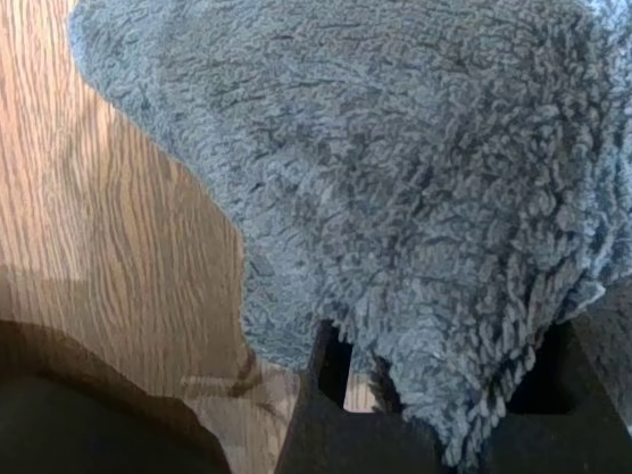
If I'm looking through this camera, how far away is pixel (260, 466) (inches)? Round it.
~24 inches.
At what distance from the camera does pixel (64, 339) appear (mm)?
~562 millimeters.
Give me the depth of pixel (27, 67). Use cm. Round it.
~47 centimeters.
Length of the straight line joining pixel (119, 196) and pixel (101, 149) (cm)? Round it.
~3 centimeters.
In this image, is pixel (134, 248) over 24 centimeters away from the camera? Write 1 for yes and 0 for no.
1
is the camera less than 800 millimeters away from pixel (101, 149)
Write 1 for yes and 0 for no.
1
